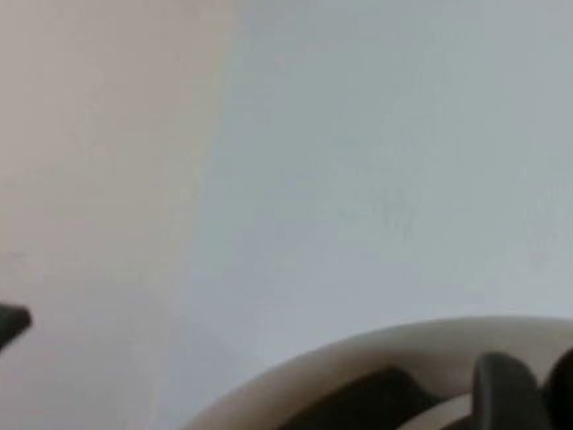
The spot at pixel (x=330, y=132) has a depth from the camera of 84 centimeters.
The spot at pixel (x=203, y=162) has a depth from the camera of 99 centimeters.
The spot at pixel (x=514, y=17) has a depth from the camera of 66 centimeters.
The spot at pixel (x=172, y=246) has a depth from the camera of 102 centimeters.
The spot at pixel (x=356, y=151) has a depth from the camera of 80 centimeters.
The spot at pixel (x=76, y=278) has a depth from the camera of 96 centimeters.
